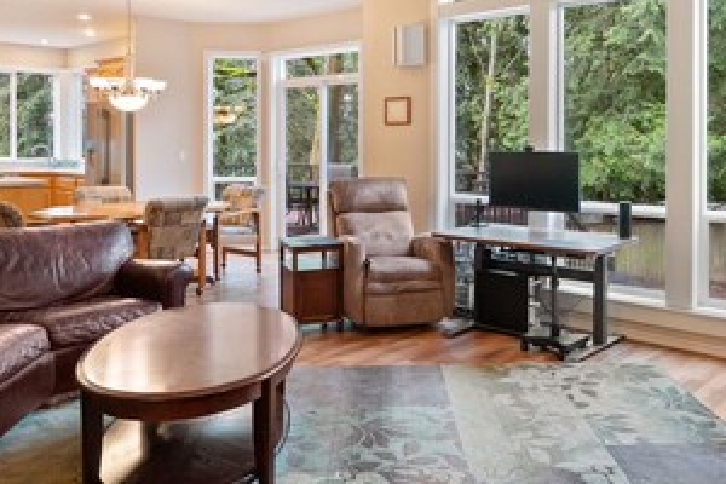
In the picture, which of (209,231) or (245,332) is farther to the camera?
(209,231)

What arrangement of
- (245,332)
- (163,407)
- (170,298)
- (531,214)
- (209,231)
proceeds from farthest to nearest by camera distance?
(209,231) → (531,214) → (170,298) → (245,332) → (163,407)

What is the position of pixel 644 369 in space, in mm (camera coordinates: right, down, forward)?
(1676, 729, 4004)

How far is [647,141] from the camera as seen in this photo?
4.51 metres

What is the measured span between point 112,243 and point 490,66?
315 centimetres

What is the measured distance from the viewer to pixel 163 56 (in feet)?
25.7

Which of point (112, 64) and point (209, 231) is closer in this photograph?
point (209, 231)

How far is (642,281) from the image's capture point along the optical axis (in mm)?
4660

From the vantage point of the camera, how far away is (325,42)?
732cm

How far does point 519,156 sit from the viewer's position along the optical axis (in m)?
4.57

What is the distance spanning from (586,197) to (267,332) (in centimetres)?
284

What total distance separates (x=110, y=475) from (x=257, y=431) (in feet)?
2.15

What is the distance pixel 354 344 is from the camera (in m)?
4.64

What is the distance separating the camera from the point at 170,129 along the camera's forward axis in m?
8.08

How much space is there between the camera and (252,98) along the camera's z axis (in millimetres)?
8235

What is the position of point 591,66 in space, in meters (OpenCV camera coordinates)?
(1.70, -1.30, 4.74)

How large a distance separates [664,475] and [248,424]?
1.82 m

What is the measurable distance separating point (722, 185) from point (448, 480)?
2.78 meters

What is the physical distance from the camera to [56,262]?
3959mm

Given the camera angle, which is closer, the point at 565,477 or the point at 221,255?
the point at 565,477

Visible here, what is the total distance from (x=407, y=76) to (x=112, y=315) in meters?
3.21

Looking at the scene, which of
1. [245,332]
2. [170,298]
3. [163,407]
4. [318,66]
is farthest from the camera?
[318,66]

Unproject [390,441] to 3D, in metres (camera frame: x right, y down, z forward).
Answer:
(0.14, 0.86, 3.15)
